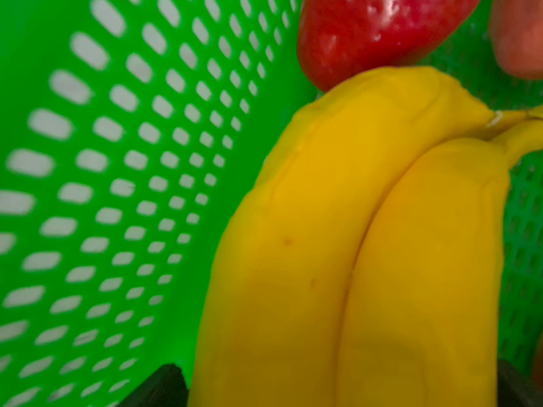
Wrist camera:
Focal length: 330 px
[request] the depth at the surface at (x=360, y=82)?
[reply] Roughly 3.4 inches.
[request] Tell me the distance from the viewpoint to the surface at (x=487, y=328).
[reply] Roughly 2.6 inches.
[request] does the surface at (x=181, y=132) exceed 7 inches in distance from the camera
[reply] No
